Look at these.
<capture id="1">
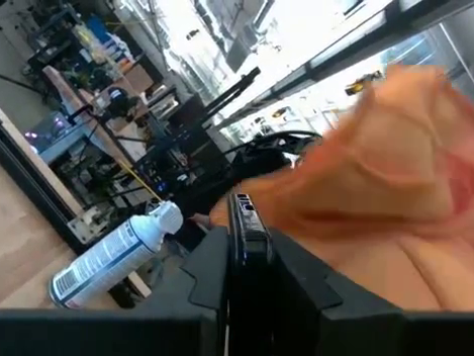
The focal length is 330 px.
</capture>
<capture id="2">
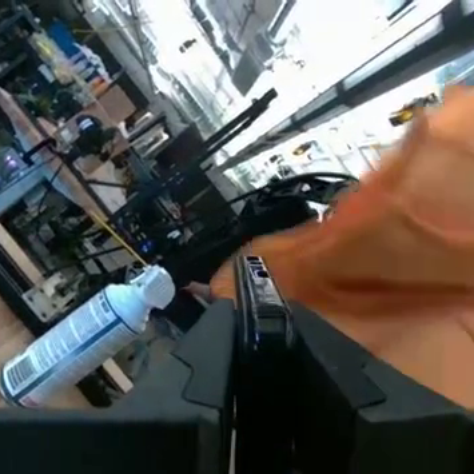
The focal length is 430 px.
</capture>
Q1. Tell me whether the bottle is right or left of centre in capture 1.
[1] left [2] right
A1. 1

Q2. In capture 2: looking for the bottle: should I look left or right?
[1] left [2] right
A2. 1

